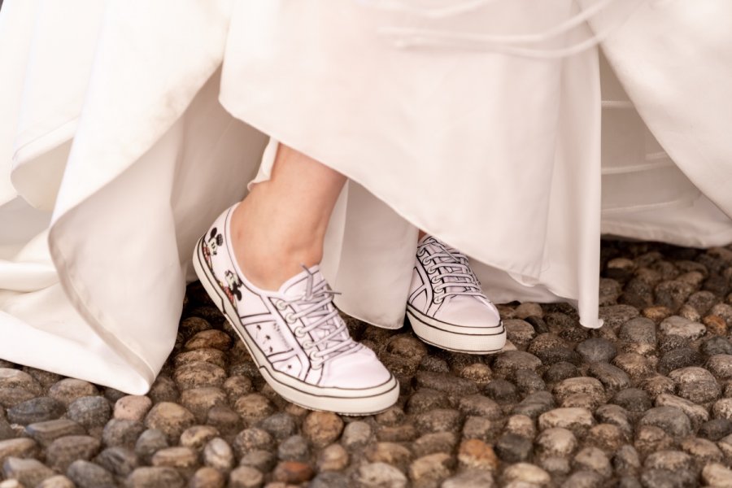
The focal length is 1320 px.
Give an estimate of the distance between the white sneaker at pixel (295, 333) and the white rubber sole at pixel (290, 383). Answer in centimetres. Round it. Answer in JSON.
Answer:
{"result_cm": 5}
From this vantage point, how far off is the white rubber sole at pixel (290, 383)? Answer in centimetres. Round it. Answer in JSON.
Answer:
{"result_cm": 121}
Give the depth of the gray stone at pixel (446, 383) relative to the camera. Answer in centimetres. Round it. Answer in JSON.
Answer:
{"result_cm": 127}
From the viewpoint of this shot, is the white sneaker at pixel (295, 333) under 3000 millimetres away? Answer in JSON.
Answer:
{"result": true}
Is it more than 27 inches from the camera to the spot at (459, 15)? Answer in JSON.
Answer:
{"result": true}
